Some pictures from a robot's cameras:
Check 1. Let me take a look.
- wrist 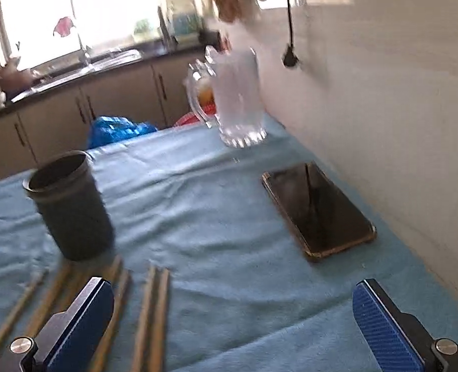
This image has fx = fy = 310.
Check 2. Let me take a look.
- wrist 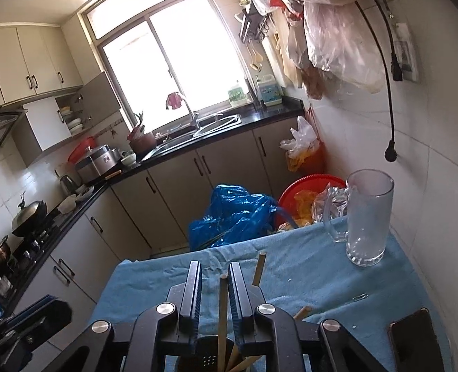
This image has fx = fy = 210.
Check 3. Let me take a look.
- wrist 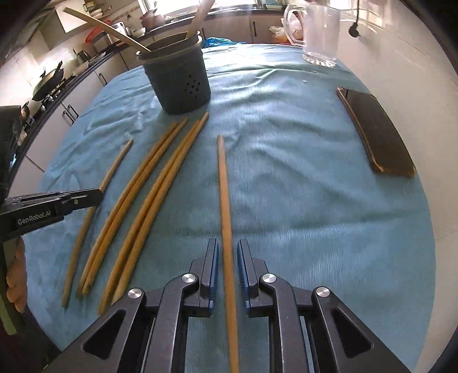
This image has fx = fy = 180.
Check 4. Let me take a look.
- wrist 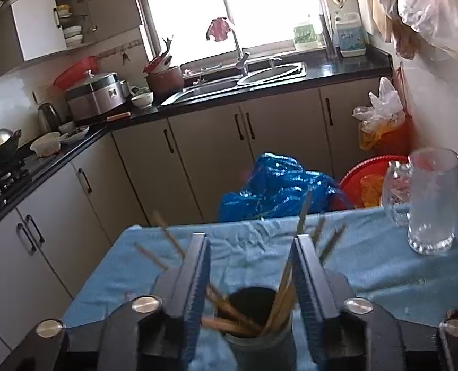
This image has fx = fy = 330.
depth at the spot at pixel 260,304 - 14 inches.
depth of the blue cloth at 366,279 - 17 inches.
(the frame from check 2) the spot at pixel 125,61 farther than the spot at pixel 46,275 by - 35 inches.
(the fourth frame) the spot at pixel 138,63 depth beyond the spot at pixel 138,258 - 53 inches.
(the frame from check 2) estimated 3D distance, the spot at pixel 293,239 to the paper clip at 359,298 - 8 inches.
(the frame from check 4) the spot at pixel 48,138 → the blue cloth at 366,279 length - 63 inches.
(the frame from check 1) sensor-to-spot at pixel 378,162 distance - 19 inches.
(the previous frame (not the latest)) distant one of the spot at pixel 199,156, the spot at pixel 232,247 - The spot at pixel 199,156.
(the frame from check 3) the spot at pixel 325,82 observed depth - 8 inches.
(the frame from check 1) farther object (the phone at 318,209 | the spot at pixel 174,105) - The spot at pixel 174,105.
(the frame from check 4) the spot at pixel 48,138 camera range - 59 inches.
